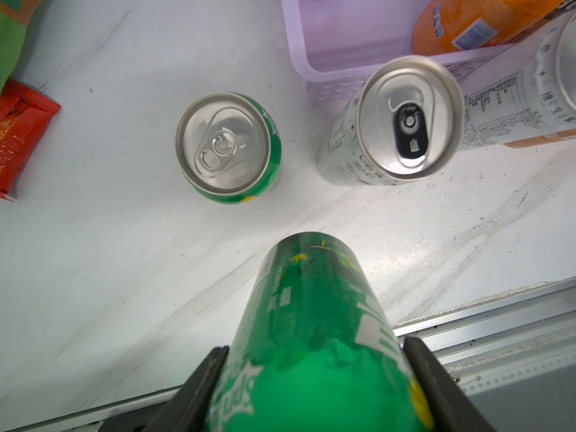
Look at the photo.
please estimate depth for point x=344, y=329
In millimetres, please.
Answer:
Maybe 65 mm.
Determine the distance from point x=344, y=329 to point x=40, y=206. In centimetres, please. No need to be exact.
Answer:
They're about 32 cm apart.
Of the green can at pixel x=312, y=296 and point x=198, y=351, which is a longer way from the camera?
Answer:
Point x=198, y=351 is further away.
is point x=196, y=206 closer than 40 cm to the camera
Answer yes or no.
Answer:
Yes.
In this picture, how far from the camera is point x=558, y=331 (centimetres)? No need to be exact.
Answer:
Close to 29 cm.
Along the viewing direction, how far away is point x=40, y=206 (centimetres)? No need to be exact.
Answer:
Roughly 25 cm.
